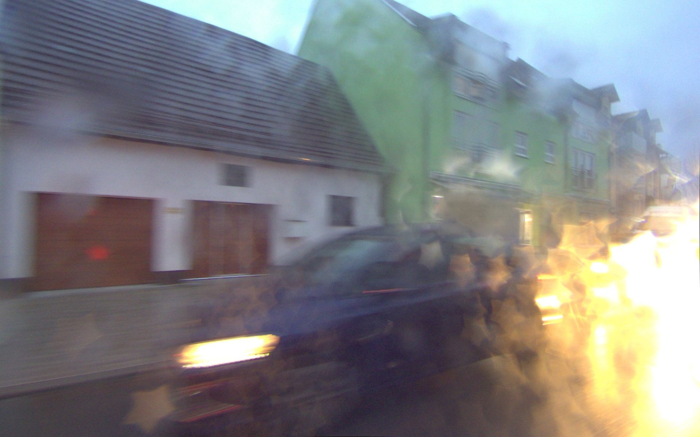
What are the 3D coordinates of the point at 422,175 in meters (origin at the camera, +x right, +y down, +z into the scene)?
(2.52, -1.58, 12.93)

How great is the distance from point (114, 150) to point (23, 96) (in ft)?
5.98

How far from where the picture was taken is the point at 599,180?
21.6 metres

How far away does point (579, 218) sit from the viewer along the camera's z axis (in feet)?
63.6

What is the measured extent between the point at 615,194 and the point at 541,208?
12.7 m

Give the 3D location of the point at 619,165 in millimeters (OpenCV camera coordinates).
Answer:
(20539, -4090, 27611)

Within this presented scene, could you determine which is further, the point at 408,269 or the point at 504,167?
the point at 504,167

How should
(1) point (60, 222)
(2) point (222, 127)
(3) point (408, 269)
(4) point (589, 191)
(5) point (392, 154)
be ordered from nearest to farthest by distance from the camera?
(3) point (408, 269)
(1) point (60, 222)
(2) point (222, 127)
(5) point (392, 154)
(4) point (589, 191)

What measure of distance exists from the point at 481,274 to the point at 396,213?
31.6 feet

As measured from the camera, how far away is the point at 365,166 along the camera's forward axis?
13.0 meters

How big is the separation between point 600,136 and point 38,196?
2652 centimetres

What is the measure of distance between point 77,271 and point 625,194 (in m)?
33.2

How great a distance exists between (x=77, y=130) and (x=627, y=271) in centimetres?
1202

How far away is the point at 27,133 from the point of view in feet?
24.6

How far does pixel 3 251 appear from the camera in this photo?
23.8 feet

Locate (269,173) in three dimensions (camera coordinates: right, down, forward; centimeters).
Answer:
(-249, -139, 1075)

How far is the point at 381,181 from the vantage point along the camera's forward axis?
1379cm

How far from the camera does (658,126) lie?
102 ft

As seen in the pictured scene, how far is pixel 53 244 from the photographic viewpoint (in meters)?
7.98

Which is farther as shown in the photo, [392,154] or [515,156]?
[515,156]

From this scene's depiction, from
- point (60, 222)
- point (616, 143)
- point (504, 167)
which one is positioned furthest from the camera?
point (616, 143)

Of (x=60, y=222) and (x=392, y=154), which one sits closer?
(x=60, y=222)

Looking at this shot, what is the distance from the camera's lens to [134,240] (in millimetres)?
8931
